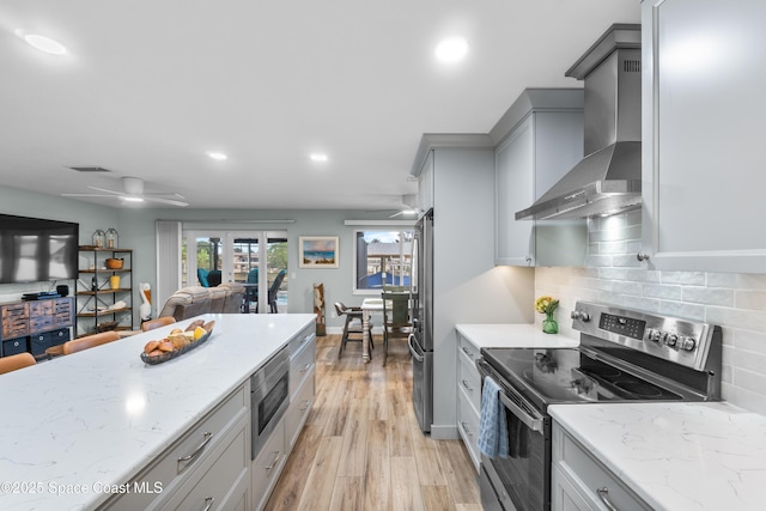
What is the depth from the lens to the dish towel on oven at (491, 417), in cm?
150.1
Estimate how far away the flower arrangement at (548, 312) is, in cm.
224.2
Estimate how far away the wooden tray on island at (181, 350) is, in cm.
168.5
